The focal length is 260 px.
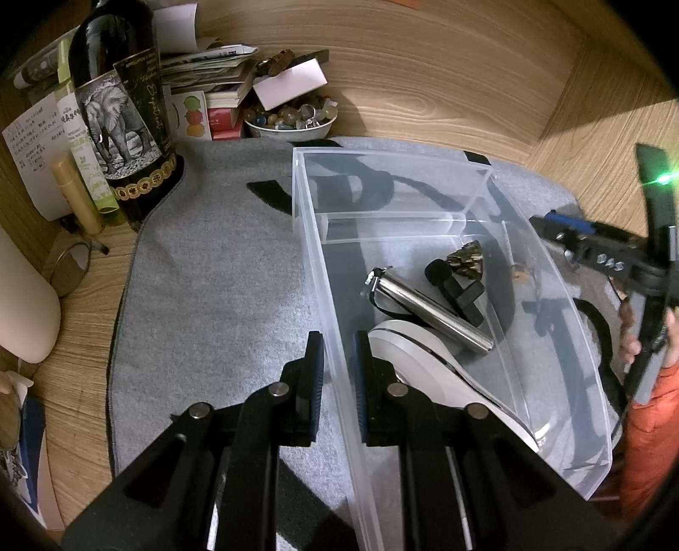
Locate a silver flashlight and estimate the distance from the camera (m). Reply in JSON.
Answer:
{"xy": [433, 310], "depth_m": 0.164}

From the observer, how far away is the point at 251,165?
230 mm

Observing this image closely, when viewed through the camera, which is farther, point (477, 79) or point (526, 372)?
point (477, 79)

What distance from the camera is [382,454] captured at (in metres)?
0.126

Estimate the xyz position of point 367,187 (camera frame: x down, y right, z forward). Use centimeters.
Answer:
(-6.2, 2.0, 17.7)

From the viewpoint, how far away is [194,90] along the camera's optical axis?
16.2cm

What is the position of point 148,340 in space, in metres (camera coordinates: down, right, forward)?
(0.045, -0.129, 0.138)

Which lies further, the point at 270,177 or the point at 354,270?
the point at 270,177

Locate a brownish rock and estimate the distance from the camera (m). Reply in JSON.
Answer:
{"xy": [467, 259], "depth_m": 0.186}

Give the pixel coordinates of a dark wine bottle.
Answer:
(123,110)

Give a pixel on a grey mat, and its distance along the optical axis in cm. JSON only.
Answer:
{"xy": [221, 297], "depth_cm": 16.6}

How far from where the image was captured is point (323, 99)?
0.856ft

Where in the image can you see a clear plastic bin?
(382,187)

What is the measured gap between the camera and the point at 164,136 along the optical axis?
14.8 cm

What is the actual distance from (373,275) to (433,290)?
0.056 m

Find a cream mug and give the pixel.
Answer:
(21, 314)

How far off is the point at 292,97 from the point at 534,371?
13.10 inches

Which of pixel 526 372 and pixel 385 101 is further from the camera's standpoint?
pixel 385 101

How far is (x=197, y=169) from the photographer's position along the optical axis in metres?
0.208

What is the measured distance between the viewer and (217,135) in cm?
21.2

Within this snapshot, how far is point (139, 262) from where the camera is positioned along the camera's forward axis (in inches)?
6.20

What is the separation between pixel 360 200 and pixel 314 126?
0.396 ft

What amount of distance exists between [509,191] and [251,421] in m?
0.401
